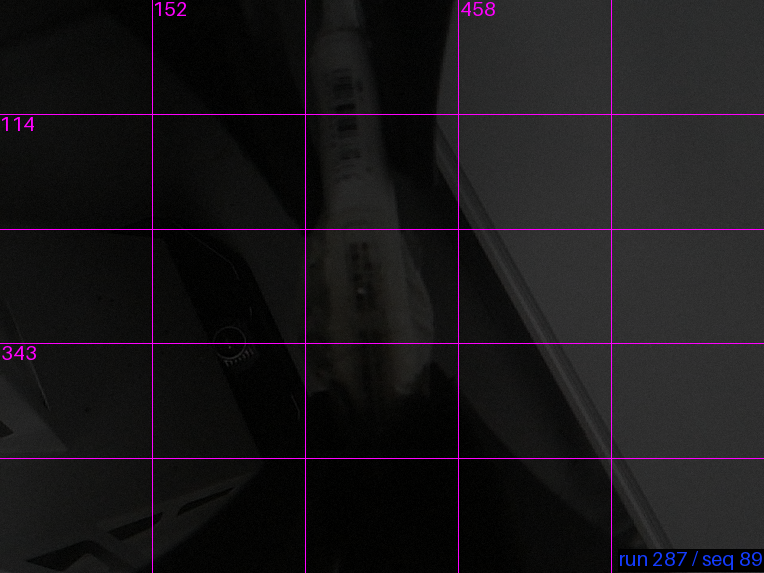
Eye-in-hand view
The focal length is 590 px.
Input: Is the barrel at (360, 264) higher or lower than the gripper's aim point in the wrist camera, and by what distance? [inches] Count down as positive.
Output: -1.3
